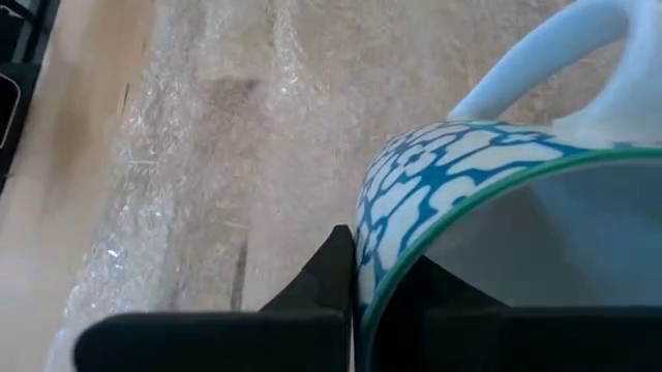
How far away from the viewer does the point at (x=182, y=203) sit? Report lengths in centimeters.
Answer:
17.9 centimeters
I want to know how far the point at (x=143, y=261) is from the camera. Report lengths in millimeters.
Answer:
172 millimeters
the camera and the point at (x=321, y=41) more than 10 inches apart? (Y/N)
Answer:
N
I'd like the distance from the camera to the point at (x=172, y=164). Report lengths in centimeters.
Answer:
18.4 centimeters
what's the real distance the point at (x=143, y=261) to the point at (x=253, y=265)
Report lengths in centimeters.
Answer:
5.8 centimeters
